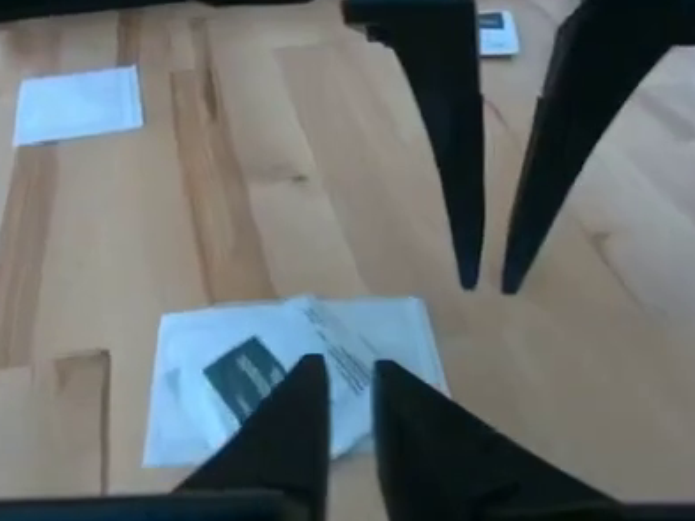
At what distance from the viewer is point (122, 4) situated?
359mm

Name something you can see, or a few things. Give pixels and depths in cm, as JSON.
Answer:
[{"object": "stack plainly", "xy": [243, 373], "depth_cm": 17.2}]

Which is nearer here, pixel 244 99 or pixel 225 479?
pixel 225 479

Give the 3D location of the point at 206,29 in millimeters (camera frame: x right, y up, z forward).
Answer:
(-85, 138, 341)

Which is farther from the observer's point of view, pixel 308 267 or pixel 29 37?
pixel 29 37

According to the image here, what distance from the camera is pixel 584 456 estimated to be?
6.26 inches

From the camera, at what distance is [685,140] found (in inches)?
10.66

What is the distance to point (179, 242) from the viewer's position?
213mm

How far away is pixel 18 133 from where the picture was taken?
261 mm

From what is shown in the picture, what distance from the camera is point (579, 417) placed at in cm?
16.8

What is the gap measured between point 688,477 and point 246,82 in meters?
0.252

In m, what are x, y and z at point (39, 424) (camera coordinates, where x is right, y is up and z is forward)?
(-0.089, -0.048, 0.157)

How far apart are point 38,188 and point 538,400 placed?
0.209 meters

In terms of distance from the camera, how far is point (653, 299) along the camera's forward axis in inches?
7.93

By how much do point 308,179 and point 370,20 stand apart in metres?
0.119

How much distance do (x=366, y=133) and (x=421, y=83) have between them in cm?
13.1

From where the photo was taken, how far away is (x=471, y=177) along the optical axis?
0.482 ft
